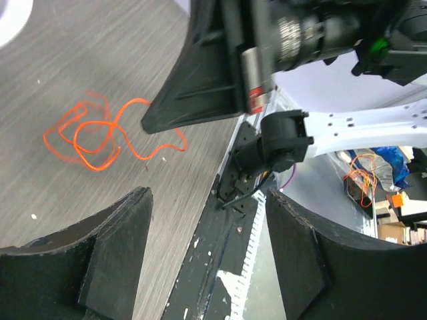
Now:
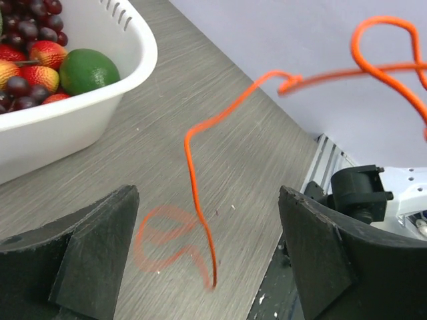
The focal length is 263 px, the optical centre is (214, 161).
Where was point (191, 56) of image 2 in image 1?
out of view
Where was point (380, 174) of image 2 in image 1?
[305, 119]
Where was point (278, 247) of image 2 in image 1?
[211, 192]
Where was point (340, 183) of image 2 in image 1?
[269, 127]
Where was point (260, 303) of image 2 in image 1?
[195, 246]
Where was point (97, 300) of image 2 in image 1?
on the gripper
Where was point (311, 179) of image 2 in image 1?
[245, 119]
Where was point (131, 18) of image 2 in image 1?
out of view
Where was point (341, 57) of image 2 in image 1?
out of view
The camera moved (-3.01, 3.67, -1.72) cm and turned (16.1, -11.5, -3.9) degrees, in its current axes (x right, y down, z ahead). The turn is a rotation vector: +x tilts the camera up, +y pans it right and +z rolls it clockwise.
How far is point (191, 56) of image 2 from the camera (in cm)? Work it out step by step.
In image 1: out of view, so can't triangulate
Estimated depth ≈ 58.4 cm
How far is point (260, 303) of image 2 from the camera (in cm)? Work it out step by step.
In image 1: (195, 246)
Lens distortion: small
Corrected for the turn = (195, 246) rotated by (-16.1, 11.5, 3.9) degrees = (240, 339)
Parallax in y = 339 − 303 = 36 px
Pixels from centre = 339 − 161 = 178 px
Depth = (focal length × move down − pixels from centre × move ahead) / parallax = (263 × 3.67 − 178 × (-1.72)) / 36 = (965.21 − (-306.16)) / 36 = 1271.37 / 36 = 35.3 cm
